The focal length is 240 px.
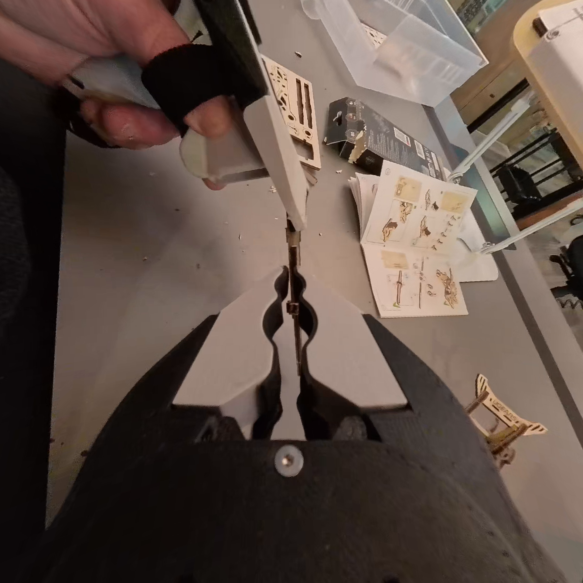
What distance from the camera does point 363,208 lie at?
0.923ft

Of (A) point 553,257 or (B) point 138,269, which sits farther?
(A) point 553,257

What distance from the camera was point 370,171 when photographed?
337mm

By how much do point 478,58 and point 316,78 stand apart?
33.8 cm

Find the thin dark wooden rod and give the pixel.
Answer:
[293, 302]

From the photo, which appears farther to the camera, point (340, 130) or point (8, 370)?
point (340, 130)

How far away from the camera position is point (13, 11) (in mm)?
102

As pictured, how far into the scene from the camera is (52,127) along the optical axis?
0.173 metres

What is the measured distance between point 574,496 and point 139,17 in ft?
1.923

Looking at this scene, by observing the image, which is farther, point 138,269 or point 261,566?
point 138,269

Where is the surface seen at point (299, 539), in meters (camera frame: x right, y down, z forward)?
(0.001, 0.040, 0.040)

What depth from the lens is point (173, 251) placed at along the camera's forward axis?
0.600 ft

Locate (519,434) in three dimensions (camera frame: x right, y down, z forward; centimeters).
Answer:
(18.6, 11.7, 20.0)

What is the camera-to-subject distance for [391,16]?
1.699 ft

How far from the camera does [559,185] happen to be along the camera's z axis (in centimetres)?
285.5

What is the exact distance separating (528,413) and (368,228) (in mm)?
321

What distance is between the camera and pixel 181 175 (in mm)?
207

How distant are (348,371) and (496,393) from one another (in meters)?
0.346
